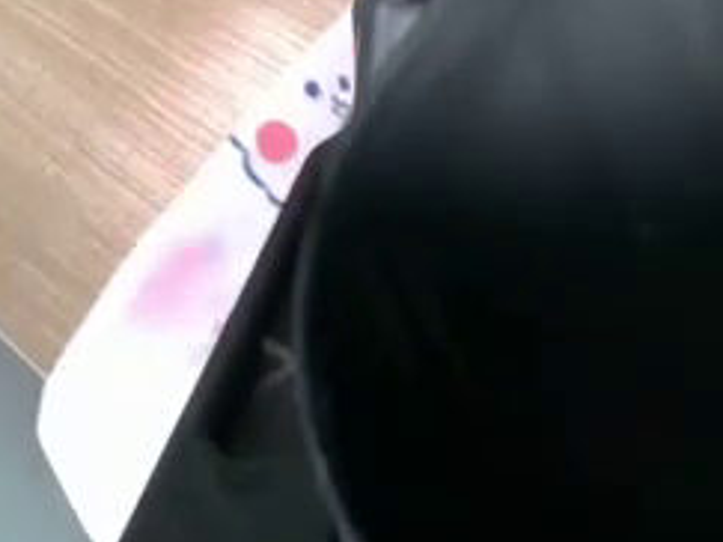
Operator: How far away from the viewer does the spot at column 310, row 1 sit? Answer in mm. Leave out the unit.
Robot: 382
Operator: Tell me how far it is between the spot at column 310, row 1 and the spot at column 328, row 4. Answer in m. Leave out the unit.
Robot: 0.008
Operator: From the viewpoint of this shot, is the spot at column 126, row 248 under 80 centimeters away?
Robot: Yes
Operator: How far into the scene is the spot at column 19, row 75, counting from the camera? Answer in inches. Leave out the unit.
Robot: 16.7
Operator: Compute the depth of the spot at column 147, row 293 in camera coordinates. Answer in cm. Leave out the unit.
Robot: 24.3
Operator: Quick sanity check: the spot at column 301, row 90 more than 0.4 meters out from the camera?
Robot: No
